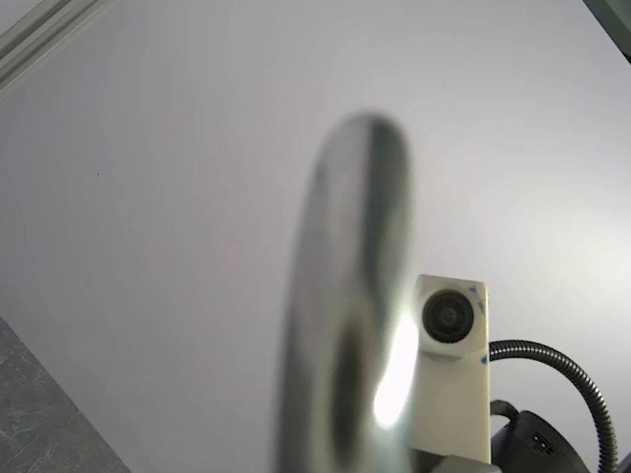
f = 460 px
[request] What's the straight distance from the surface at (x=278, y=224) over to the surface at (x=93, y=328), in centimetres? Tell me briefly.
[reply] Between the surface at (x=278, y=224) and the surface at (x=93, y=328), the distance is 29.0cm.
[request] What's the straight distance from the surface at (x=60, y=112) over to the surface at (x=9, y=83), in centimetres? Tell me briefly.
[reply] Between the surface at (x=60, y=112) and the surface at (x=9, y=83), the distance is 6.9cm.
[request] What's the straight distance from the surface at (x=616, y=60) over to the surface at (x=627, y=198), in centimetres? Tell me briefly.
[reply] Between the surface at (x=616, y=60) and the surface at (x=627, y=198), the distance is 20.5cm.
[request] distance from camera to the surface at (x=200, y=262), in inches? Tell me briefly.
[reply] Along the camera's viewing axis, the surface at (x=200, y=262) is 26.8in out.
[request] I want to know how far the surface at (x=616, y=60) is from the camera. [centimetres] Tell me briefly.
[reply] In this image, the depth of the surface at (x=616, y=60) is roughly 71.4cm.
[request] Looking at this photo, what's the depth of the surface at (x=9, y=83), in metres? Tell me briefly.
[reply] In camera coordinates, the surface at (x=9, y=83) has a depth of 0.694m.
